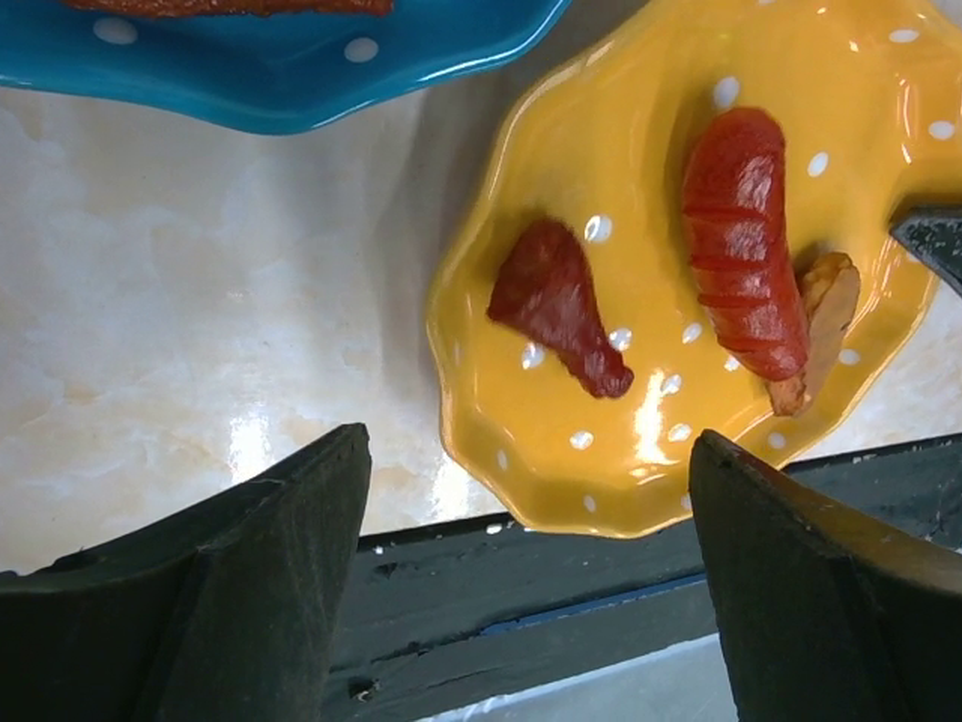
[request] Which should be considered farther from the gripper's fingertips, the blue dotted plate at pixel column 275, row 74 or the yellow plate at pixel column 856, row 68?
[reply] The yellow plate
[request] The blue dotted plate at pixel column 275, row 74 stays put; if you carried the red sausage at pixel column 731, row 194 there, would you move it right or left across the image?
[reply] Left
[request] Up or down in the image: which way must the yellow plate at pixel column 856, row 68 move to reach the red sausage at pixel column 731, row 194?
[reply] Down
